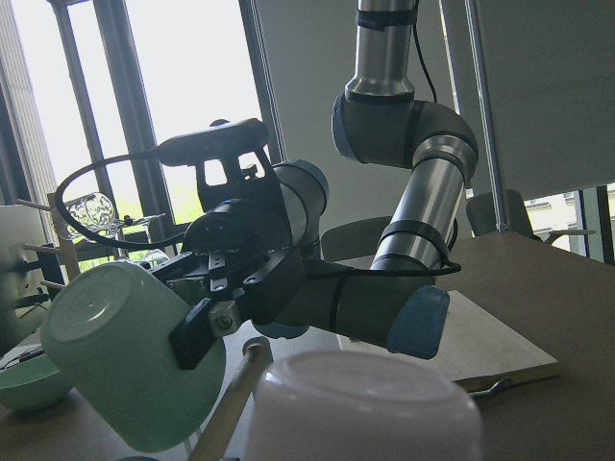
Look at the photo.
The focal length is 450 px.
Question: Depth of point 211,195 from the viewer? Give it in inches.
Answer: 14.5

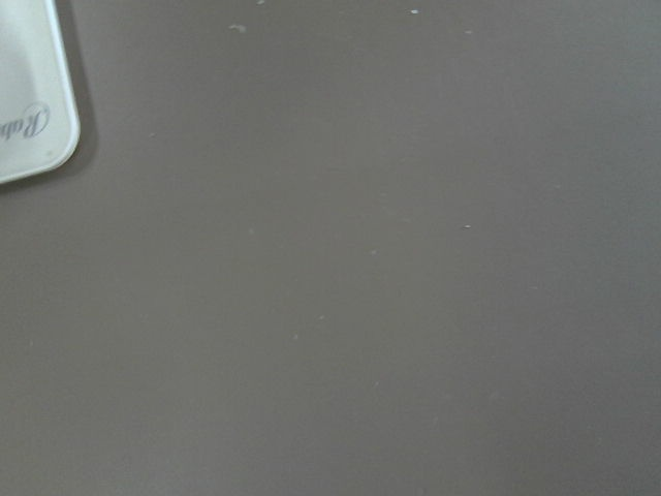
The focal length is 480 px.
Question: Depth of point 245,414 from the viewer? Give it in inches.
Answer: 15.3

